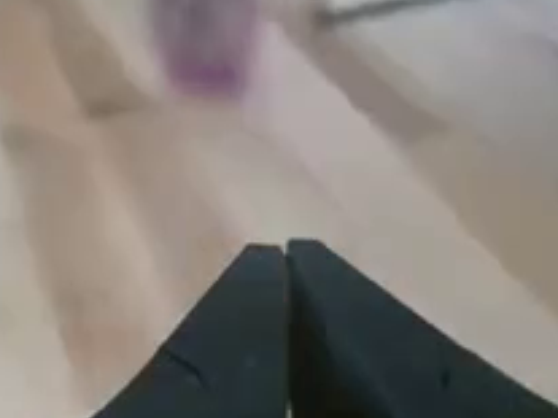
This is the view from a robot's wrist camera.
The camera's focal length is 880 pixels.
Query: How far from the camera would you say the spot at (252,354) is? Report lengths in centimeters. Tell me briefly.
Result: In camera coordinates, the spot at (252,354) has a depth of 7.5 centimeters.
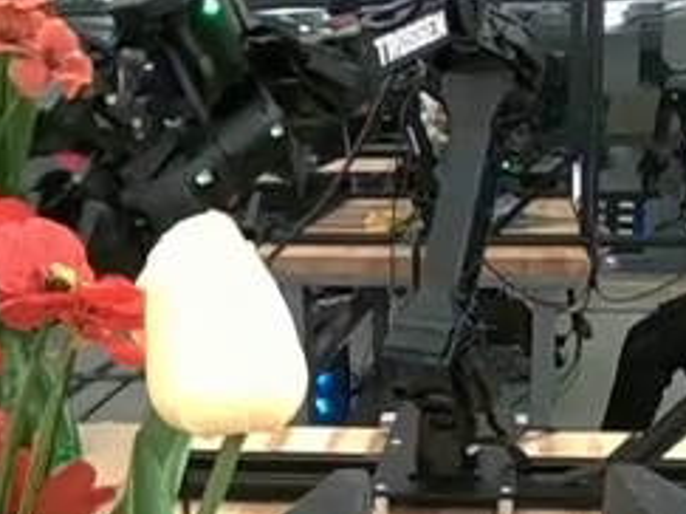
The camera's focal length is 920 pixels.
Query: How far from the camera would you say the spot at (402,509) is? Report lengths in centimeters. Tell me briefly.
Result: In camera coordinates, the spot at (402,509) has a depth of 78.5 centimeters.
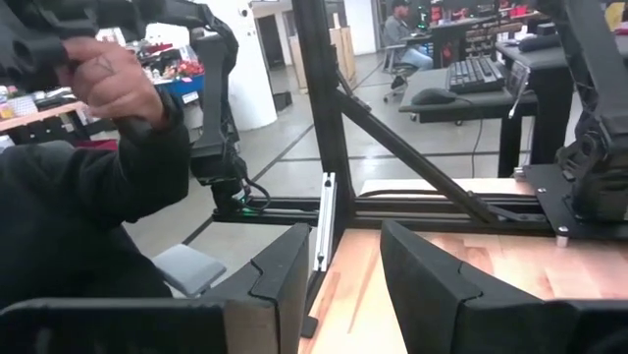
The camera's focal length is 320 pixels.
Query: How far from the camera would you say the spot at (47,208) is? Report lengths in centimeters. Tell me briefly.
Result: In camera coordinates, the spot at (47,208) has a depth of 44.3 centimeters.
